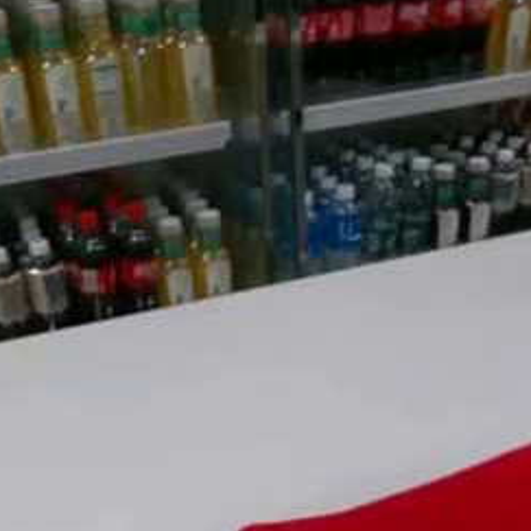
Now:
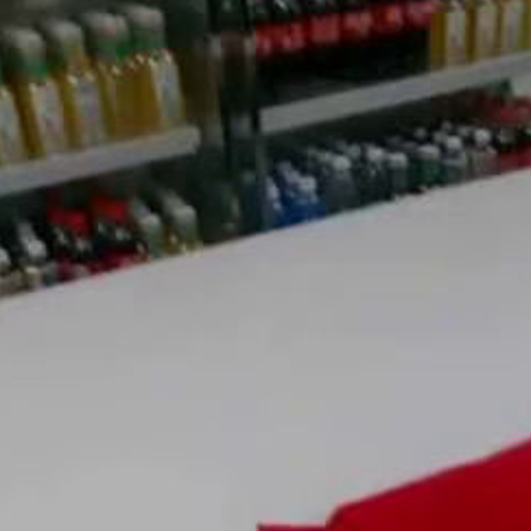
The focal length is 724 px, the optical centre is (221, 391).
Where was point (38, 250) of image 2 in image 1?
[42, 250]
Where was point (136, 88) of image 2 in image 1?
[163, 73]
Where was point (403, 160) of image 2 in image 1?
[450, 171]
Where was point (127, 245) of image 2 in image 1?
[143, 250]
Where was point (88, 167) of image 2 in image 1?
[104, 158]
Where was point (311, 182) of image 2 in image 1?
[349, 190]
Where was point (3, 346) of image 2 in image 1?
out of view
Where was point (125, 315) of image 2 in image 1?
[175, 385]
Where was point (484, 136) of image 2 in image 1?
out of view
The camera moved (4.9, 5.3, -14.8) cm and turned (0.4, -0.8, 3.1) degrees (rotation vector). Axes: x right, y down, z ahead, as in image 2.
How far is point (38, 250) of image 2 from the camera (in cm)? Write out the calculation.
In image 1: (42, 250)
Lens distortion: small
Without the rotation = (42, 250) rotated by (-0.4, 0.8, -3.1) degrees = (46, 265)
Shift in y = 265 − 250 = 15 px
Pixels from centre = 265 − 391 = -126 px
Depth = (focal length × move down − pixels from centre × move ahead) / shift = (724 × 5.3 − (-126) × (-14.8)) / 15 = (3837.2 − 1864.8) / 15 = 1972.4 / 15 = 131.5 cm
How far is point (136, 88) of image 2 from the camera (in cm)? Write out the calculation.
In image 1: (163, 73)
Lens distortion: small
Without the rotation = (163, 73) rotated by (-0.4, 0.8, -3.1) degrees = (156, 83)
Shift in x = 156 − 136 = 20 px
Pixels from centre = 156 − 221 = -65 px
Depth = (focal length × move right − pixels from centre × move ahead) / shift = (724 × 4.9 − (-65) × (-14.8)) / 20 = (3547.6 − 962) / 20 = 2585.6 / 20 = 129.3 cm
